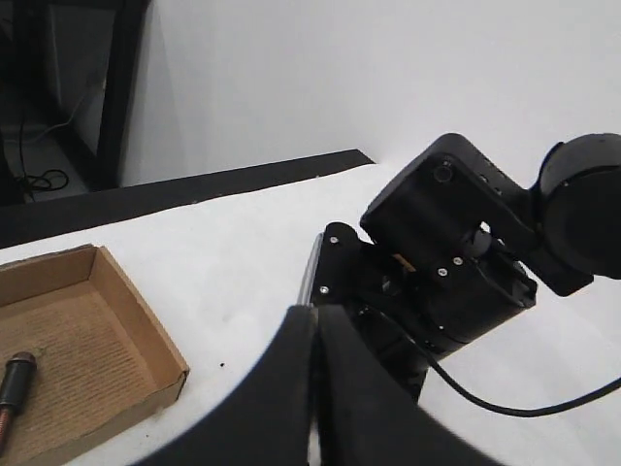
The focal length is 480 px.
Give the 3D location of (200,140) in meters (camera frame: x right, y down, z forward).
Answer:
(-0.293, -0.190, 1.265)

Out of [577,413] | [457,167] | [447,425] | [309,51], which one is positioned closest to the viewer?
[457,167]

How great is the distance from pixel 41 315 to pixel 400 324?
12.00 inches

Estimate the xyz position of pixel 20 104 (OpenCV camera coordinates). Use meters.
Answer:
(-1.159, -0.431, 1.931)

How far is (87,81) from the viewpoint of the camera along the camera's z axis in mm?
1645

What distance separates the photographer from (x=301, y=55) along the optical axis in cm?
94.9

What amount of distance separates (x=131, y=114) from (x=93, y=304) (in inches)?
47.17

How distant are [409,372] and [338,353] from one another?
250 mm

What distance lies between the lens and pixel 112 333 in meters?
0.42

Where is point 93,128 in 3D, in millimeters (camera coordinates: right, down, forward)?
(-760, -292, 1686)

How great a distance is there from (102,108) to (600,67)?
4.539 feet

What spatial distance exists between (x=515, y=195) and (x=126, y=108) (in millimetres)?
1441

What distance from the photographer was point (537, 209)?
10.34 inches

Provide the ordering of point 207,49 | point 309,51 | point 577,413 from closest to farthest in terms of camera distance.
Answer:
1. point 577,413
2. point 309,51
3. point 207,49

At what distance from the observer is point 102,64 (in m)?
1.53

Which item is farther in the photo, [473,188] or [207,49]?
[207,49]

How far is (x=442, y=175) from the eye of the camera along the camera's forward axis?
0.26 m

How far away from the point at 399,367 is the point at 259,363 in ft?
0.82

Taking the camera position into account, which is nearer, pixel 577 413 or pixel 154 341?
pixel 154 341

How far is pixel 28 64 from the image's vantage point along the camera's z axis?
197.4 cm

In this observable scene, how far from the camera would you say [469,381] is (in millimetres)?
511

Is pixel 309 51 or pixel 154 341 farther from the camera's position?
pixel 309 51

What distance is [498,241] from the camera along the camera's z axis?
281mm
